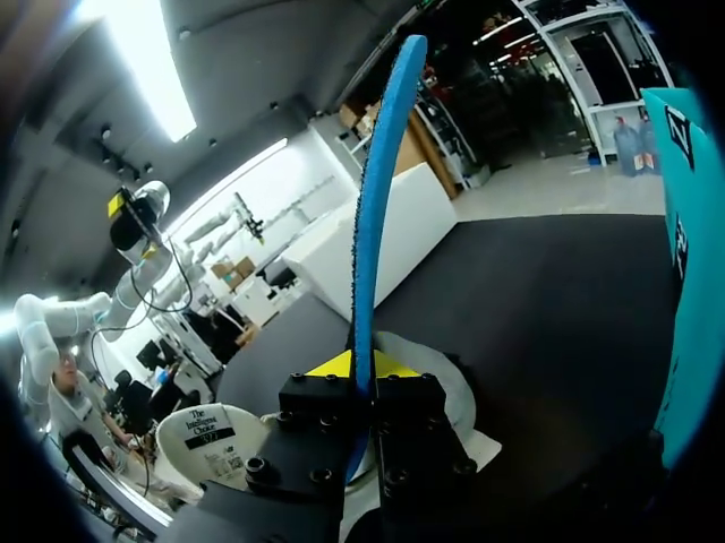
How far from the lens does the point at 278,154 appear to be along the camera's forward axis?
14.190 feet

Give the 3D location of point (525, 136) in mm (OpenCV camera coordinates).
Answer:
(2454, -2001, 2656)

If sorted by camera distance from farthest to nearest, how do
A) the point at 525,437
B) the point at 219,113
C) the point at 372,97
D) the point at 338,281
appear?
the point at 372,97 → the point at 219,113 → the point at 338,281 → the point at 525,437

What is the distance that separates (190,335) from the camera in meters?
1.63

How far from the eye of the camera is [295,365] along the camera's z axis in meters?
0.39

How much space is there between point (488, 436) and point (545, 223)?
0.30 meters

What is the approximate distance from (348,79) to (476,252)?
4.70m

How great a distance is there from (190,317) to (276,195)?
2.80 m

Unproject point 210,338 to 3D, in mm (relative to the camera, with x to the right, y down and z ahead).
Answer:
(-2430, 1133, 3089)

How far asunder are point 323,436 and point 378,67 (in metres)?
4.85

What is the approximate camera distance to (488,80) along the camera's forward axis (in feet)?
7.64

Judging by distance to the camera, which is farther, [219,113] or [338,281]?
[219,113]

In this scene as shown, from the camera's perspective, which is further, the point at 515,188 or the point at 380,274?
the point at 515,188

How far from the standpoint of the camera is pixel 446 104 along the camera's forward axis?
8.769ft

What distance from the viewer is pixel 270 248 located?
4.09 metres

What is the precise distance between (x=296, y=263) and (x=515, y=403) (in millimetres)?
333

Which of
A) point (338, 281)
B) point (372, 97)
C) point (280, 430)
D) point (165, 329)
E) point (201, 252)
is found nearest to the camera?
point (280, 430)

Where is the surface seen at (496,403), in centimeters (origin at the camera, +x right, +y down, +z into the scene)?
(10.6, 10.9, 14.8)

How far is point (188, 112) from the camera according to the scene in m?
1.40

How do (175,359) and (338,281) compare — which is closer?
(338,281)

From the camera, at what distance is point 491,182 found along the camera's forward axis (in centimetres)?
270.3

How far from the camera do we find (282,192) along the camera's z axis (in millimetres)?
4417

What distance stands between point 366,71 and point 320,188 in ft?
7.87
